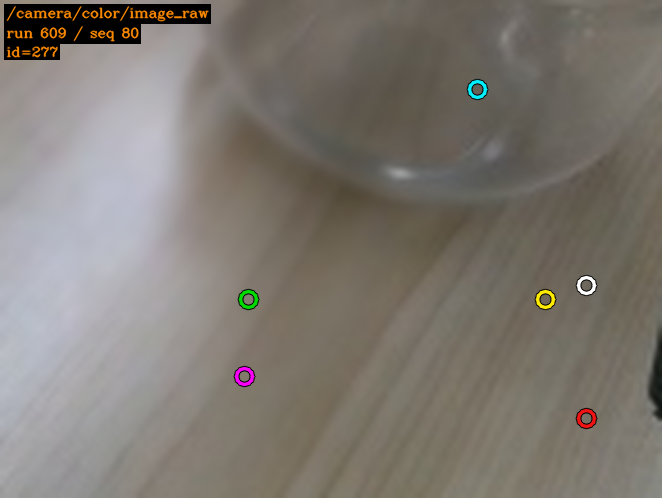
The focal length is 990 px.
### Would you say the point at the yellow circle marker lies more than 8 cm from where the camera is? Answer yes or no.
yes

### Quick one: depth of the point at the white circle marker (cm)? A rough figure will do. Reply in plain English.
The point at the white circle marker sits about 19 cm away.

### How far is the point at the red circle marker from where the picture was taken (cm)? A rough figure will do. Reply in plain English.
Looks like 18 cm.

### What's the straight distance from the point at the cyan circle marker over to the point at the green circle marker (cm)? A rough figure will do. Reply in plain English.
roughly 5 cm

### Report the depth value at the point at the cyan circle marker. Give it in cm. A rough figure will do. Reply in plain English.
Depth: 16 cm.

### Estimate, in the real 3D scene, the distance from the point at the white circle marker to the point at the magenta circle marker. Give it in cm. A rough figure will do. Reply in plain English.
6 cm or so.

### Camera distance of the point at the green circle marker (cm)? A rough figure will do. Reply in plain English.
The depth is 17 cm.

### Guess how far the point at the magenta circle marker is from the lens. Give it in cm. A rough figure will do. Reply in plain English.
17 cm, roughly.

